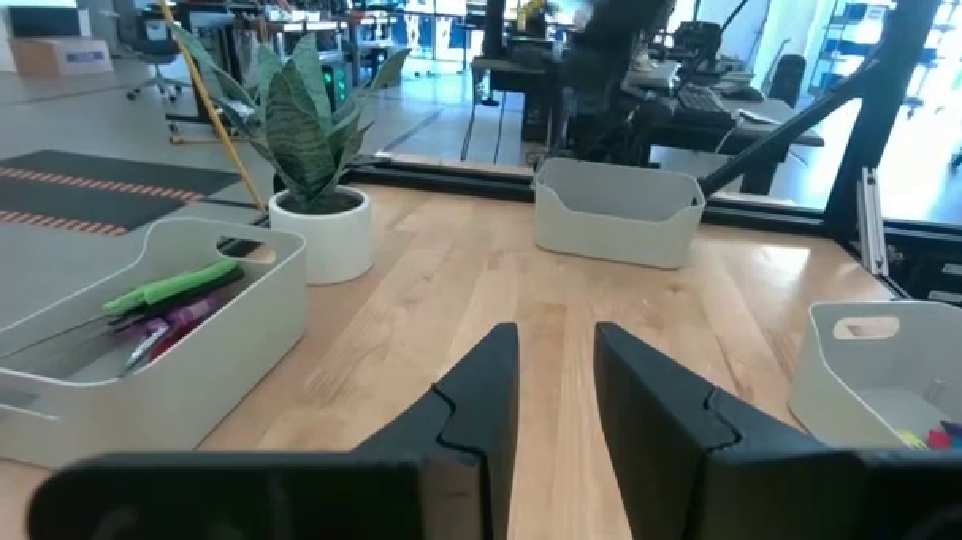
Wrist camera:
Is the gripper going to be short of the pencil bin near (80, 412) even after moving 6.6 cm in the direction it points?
Yes.

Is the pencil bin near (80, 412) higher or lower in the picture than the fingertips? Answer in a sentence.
The pencil bin near (80, 412) is lower in the picture.

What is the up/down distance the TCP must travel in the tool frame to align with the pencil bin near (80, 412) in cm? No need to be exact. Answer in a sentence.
The TCP, moving up or down in the tool frame to center on the pencil bin near (80, 412), needs to go 11 cm down.

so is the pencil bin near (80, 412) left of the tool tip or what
Yes.

